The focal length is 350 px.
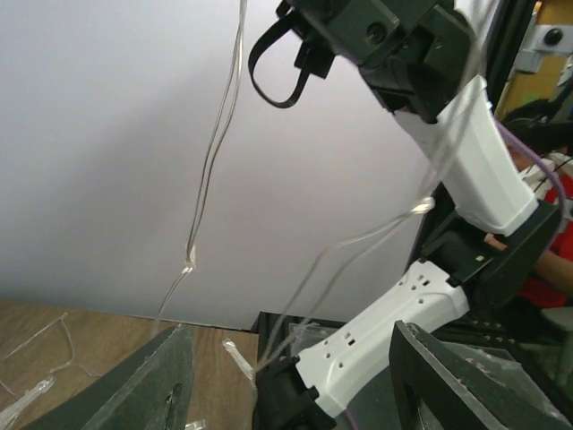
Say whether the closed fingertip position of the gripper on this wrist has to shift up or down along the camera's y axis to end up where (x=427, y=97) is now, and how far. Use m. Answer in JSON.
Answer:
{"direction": "up", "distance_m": 0.122}

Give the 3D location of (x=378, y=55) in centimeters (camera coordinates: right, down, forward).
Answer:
(3.8, -7.0, 15.0)

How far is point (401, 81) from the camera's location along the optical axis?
9.88 inches

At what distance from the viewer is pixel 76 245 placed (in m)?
0.655

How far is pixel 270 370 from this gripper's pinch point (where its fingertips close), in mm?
341

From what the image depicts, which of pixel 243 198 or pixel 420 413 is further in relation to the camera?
pixel 243 198

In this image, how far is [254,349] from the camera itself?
625mm

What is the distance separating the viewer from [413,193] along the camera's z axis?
64.9 centimetres

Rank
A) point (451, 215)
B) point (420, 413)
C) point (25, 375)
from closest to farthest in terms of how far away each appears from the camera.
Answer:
point (420, 413) → point (451, 215) → point (25, 375)

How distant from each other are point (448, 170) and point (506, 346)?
64.5 centimetres

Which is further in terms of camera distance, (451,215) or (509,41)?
(509,41)

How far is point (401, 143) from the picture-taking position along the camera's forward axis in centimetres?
61.4

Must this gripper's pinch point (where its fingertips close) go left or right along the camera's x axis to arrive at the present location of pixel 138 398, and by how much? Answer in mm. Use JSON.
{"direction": "left", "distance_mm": 29}

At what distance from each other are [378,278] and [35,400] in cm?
58.6

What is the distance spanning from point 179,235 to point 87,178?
186 mm

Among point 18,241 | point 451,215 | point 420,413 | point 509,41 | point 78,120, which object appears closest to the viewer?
point 420,413

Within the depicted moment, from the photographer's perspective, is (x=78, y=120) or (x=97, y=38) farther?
(x=78, y=120)

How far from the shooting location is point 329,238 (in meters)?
0.673

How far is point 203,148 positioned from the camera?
60.2cm

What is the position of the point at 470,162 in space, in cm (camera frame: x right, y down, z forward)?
(15.8, -4.9, 30.6)

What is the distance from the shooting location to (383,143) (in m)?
0.612

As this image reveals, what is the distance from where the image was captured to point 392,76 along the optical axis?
10.07 inches

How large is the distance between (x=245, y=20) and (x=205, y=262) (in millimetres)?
427

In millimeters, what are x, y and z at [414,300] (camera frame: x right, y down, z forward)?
(133, 88, 376)

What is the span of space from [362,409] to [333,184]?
1.218 ft

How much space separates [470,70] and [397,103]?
0.058 m

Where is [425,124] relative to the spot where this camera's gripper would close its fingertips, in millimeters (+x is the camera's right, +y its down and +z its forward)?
(107, -109, 182)
